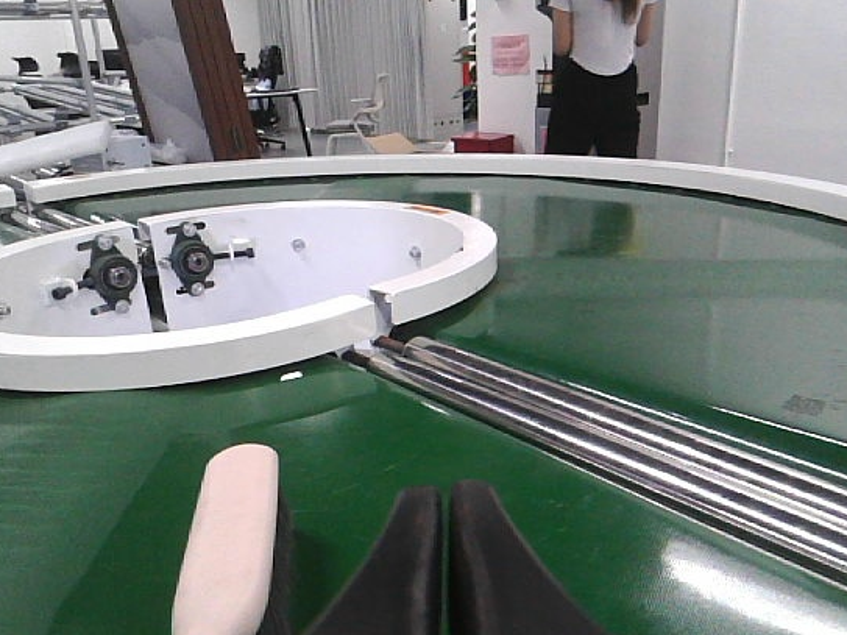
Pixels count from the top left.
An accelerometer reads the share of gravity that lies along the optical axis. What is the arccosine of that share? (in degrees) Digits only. 71
